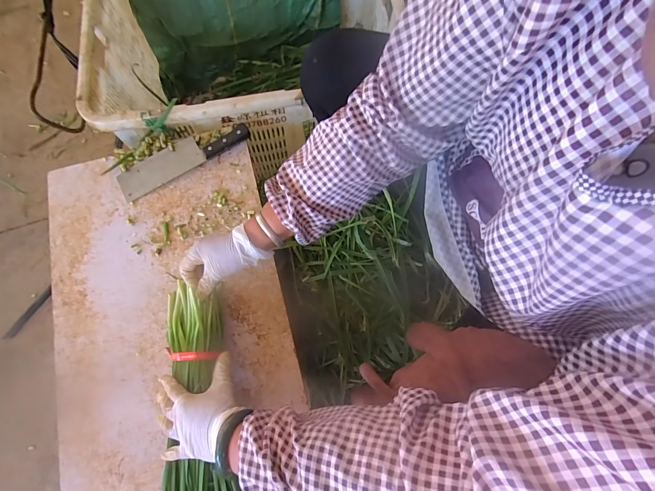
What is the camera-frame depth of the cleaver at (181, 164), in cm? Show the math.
Opposite edges: (120, 191), (245, 125)
Actual size across the line of sight ≈ 27.0 cm
Size in the image = √((245 − 120)² + (191 − 125)²) = 141 px
Focal length ≈ 320 px
Depth = focal length × actual size ÷ size in the image = 320 × 27.0 ÷ 141 = 61.3 cm
